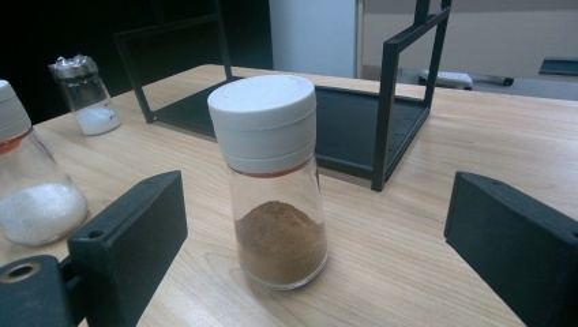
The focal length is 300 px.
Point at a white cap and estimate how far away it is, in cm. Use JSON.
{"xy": [262, 105], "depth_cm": 15.4}
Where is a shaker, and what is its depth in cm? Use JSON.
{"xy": [75, 71], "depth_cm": 47.4}
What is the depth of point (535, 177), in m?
0.32
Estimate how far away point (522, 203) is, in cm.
7.2
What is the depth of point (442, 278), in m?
0.23
